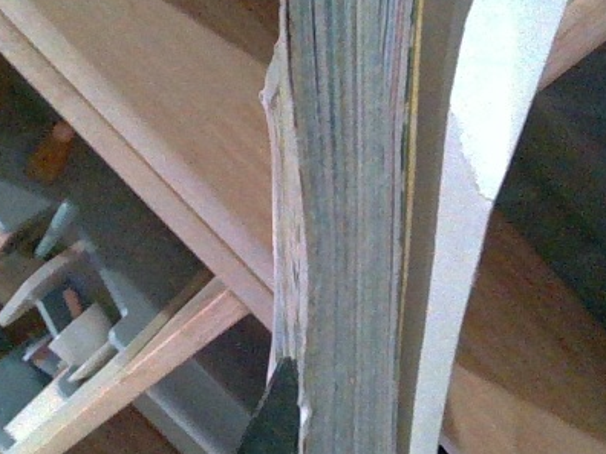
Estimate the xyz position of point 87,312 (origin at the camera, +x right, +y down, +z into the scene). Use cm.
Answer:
(-17.0, 6.8, 47.2)

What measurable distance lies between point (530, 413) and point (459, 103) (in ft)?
1.25

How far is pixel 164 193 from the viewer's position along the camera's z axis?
0.29m

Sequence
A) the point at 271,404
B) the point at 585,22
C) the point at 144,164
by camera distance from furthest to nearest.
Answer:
1. the point at 144,164
2. the point at 585,22
3. the point at 271,404

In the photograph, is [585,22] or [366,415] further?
[585,22]

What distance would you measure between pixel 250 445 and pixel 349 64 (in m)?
0.05

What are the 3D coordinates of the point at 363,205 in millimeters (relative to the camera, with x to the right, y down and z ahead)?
(6, -2, 65)

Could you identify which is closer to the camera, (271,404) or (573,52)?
(271,404)

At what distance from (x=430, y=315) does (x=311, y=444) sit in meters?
0.02

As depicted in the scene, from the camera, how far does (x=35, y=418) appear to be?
560mm

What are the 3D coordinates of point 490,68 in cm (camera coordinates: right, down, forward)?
(2.4, -2.0, 7.9)

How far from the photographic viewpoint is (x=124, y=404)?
369mm

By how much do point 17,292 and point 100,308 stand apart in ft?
0.21

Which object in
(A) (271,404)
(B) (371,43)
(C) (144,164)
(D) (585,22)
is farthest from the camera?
(C) (144,164)

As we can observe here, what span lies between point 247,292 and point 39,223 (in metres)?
0.24

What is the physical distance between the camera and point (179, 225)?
0.29 metres

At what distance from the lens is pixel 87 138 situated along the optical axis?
29.0cm

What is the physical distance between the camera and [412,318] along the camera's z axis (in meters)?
0.07

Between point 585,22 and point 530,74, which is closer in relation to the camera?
point 530,74

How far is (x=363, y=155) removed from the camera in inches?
2.54

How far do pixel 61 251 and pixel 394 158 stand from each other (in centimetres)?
45.1

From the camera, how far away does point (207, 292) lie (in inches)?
13.98

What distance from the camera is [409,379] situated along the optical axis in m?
0.07
